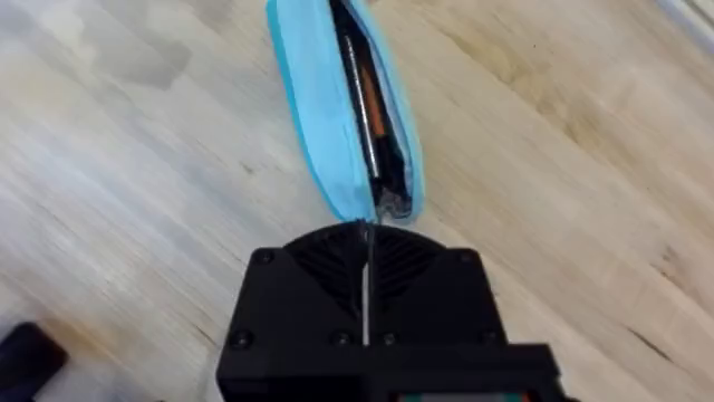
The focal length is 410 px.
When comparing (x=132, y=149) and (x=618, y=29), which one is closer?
(x=132, y=149)

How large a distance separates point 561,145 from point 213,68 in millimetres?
324

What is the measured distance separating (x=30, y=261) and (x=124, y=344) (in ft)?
0.33

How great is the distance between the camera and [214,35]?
36.2 centimetres

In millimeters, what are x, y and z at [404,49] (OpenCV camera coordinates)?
(39, -134, 376)

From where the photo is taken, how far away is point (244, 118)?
355 millimetres

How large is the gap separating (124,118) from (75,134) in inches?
1.60

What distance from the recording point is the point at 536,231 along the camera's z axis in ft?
1.21

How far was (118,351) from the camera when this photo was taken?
0.32 meters

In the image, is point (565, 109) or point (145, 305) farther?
point (565, 109)

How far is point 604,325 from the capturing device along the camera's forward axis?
364 millimetres

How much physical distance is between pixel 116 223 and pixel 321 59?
8.52 inches

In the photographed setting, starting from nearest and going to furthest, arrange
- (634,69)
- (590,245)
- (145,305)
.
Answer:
(145,305)
(590,245)
(634,69)

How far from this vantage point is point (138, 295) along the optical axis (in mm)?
328

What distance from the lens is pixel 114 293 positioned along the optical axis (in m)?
0.33

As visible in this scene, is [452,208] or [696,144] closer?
[452,208]

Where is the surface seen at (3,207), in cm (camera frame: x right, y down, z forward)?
(-28.7, 1.0, 32.7)

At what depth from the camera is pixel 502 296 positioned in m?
0.36

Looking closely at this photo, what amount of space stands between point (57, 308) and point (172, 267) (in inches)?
3.59

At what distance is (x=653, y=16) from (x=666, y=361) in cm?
33.1

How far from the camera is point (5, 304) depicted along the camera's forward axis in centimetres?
31.8

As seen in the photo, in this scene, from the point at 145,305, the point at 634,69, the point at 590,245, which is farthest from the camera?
the point at 634,69

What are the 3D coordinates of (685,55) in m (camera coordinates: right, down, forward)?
(0.322, -0.139, 0.405)
